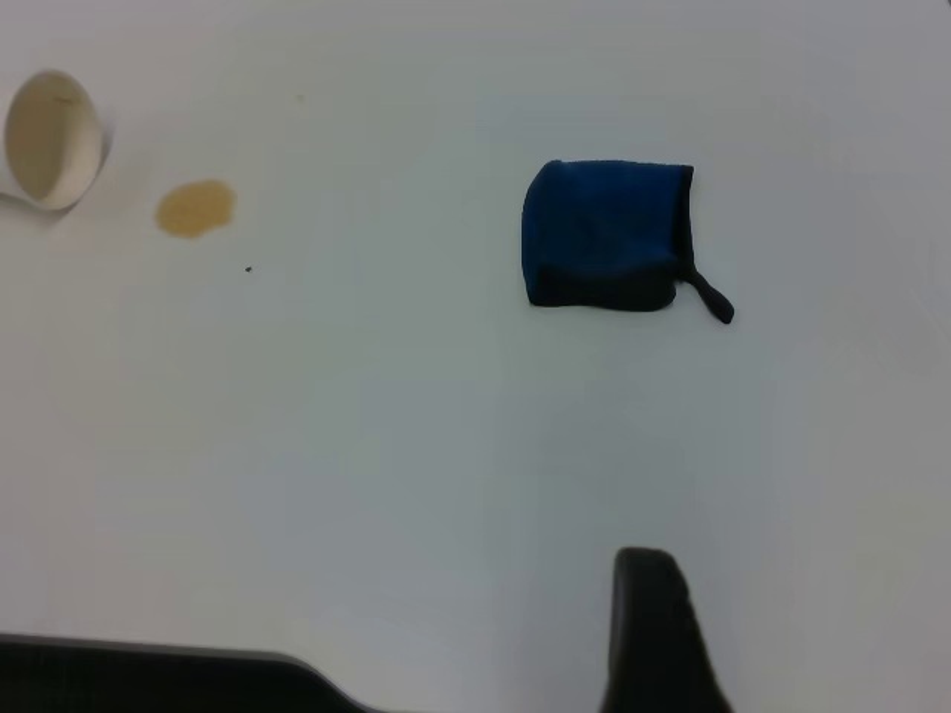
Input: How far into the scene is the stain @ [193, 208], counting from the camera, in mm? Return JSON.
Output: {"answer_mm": 626}
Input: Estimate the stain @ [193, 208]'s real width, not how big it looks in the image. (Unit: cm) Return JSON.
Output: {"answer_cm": 5.5}
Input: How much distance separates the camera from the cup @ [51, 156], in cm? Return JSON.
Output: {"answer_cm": 61.9}
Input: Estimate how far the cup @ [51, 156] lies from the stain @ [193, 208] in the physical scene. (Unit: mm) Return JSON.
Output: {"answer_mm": 100}
